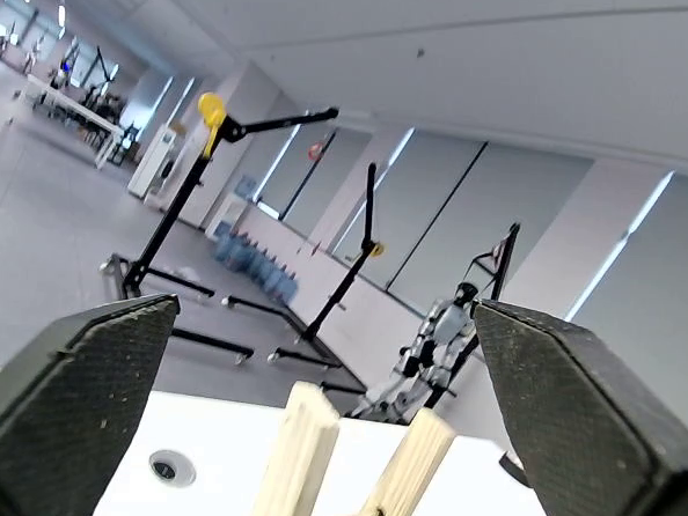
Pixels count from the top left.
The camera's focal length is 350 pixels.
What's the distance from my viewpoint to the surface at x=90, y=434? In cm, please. Approximately 6.4 cm.
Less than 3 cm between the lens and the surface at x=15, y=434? No.
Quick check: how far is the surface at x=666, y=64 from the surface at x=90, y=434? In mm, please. Approximately 2513 mm.
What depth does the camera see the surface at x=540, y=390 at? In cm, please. Approximately 6.9 cm.
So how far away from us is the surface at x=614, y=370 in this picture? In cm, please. Approximately 6.4 cm.
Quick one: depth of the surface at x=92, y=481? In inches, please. Approximately 2.6 in.
